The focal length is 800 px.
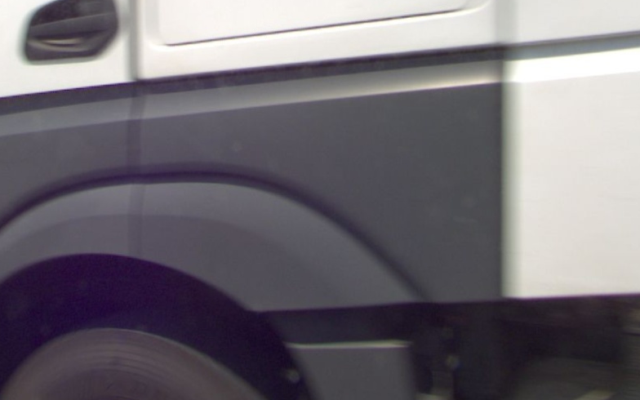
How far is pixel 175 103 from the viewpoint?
1783mm

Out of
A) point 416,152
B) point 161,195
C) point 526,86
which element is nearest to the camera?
point 526,86

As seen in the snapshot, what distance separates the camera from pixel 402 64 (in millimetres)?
1481

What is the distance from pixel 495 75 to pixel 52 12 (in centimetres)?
103

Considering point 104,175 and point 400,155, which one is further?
point 104,175

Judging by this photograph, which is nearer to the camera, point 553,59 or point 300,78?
point 553,59

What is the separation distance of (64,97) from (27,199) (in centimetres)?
27

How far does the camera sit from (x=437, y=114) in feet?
4.97

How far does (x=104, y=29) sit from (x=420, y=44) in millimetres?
733

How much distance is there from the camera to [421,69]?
1.51 metres

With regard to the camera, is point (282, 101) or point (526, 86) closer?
point (526, 86)

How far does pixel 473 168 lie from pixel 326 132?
0.30 metres

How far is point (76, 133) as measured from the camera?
189cm

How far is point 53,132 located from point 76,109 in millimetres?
94

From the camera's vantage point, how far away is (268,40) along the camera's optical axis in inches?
63.4

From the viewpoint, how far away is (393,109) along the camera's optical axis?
156 cm

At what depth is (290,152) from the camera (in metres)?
1.64

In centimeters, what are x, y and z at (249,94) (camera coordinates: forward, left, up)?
(172, 15, 22)

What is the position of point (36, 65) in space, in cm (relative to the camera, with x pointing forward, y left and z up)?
(191, 71, 32)

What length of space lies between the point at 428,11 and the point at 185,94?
0.56 metres

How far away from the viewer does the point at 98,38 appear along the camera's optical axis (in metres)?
1.84

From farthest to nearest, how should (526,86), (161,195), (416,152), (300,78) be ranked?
1. (161,195)
2. (300,78)
3. (416,152)
4. (526,86)

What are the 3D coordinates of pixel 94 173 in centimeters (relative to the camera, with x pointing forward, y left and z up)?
(182, 52, 6)
